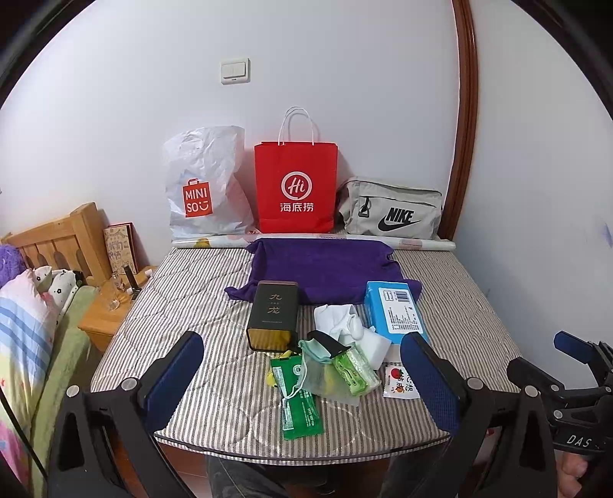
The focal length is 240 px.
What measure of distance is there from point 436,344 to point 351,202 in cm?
47.1

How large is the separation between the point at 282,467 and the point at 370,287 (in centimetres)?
35.8

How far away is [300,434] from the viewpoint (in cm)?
26.0

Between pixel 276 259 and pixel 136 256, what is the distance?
69.4 cm

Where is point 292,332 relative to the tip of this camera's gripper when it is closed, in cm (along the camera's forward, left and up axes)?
(21.9, 1.7, -6.7)

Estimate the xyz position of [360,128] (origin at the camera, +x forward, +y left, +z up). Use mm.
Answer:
(648, -184, 443)

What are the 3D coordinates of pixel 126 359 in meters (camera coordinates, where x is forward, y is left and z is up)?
(0.326, 0.334, -0.176)

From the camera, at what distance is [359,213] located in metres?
0.677

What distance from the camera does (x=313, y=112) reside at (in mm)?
615

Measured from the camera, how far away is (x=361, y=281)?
53.8 cm

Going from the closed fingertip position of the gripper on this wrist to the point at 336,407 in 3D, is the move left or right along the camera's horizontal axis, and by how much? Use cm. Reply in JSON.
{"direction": "right", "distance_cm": 5.0}

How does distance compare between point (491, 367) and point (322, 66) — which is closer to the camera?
point (491, 367)

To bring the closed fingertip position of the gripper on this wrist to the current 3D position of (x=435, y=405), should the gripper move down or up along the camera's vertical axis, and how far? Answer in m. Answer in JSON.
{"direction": "down", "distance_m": 0.019}

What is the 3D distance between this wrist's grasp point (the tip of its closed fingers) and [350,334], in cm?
22.6

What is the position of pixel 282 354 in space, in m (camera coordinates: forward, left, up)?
(0.378, 0.035, -0.148)

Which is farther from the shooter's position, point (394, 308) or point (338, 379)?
point (394, 308)

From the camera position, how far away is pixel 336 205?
2.419 ft

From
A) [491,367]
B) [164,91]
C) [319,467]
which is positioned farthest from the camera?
[164,91]

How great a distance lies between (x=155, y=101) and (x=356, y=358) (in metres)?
0.909

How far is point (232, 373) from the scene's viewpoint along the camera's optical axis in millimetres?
342

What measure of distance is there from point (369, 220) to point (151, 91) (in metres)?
0.853

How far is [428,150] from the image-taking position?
0.687 meters

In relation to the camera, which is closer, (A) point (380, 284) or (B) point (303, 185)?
(A) point (380, 284)

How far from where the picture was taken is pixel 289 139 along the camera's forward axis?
662 millimetres

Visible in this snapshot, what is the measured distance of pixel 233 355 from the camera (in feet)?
1.209

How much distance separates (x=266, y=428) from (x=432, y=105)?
991mm

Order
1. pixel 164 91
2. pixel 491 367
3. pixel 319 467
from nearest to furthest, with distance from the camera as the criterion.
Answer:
pixel 319 467 < pixel 491 367 < pixel 164 91
